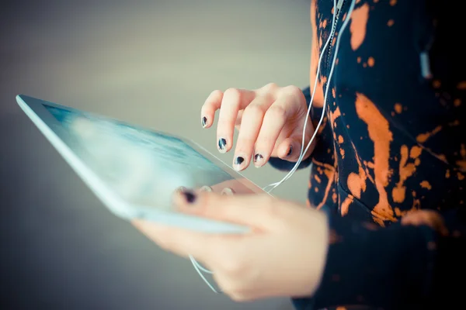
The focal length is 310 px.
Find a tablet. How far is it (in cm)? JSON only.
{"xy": [135, 164], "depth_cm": 24.2}
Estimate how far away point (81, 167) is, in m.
0.20
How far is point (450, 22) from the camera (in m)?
0.22
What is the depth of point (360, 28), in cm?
27.2
